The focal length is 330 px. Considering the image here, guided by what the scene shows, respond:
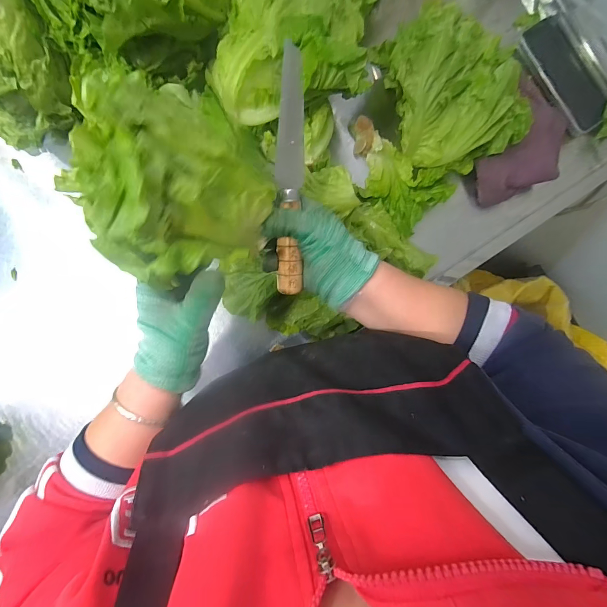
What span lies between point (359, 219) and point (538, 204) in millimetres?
267

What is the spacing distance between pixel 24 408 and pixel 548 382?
0.590 m

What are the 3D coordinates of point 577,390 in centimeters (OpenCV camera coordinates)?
(18.5, 6.0, 23.5)

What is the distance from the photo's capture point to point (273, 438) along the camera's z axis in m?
0.212

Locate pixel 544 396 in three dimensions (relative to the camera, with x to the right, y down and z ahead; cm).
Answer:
(16.6, 6.5, 23.9)

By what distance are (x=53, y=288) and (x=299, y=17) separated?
45.4 cm

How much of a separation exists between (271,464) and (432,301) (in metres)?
0.192

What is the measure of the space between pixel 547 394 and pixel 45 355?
0.574 m

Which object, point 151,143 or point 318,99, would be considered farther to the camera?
point 318,99

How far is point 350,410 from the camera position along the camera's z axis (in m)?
0.223

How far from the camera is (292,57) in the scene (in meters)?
0.271

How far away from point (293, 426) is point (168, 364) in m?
0.110

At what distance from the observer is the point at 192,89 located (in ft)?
1.351

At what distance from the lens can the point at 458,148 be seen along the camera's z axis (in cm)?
43.7

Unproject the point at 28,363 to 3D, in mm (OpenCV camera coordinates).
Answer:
(-386, 85, 436)

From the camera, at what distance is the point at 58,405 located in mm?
439

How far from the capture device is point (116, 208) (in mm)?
190

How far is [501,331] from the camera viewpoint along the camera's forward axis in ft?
0.954

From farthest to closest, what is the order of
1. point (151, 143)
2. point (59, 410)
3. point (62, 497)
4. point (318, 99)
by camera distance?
point (59, 410) > point (318, 99) > point (62, 497) > point (151, 143)

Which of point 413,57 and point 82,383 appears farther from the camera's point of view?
point 82,383

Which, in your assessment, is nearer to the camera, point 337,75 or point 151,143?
point 151,143

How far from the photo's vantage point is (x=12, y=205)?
1.418ft

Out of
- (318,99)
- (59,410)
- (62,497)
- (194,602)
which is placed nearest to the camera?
(194,602)
